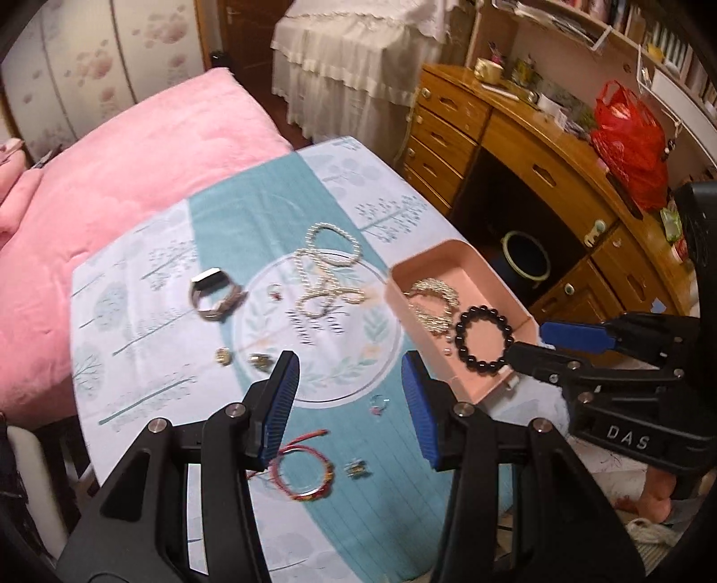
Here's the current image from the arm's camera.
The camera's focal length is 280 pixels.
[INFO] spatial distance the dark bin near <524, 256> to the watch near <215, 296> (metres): 1.17
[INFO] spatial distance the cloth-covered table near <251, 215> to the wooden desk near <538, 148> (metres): 0.76
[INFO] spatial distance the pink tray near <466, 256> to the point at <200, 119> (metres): 1.10
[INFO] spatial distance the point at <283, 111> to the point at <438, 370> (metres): 2.27
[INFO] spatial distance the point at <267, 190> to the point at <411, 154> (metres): 0.89
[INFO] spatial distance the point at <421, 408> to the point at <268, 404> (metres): 0.05
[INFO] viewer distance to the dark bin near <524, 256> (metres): 1.03
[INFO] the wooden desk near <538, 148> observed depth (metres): 0.59
